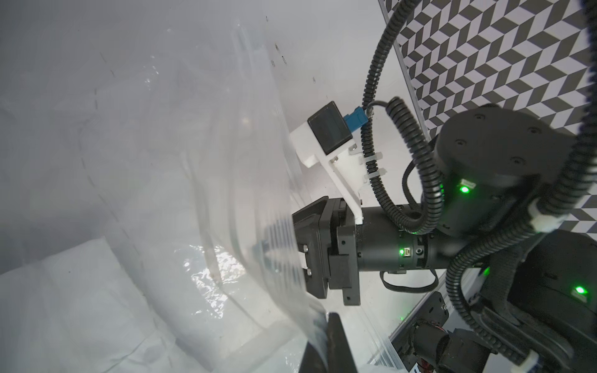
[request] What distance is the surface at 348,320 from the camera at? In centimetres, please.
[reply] 37.7 centimetres
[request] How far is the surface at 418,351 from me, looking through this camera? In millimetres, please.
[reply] 374 millimetres
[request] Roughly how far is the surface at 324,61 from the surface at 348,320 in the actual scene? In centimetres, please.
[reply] 44.1 centimetres
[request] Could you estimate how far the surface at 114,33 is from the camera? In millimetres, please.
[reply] 241 millimetres
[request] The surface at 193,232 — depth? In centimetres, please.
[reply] 26.1 centimetres
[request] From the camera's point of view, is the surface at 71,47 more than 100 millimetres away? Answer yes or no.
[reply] yes
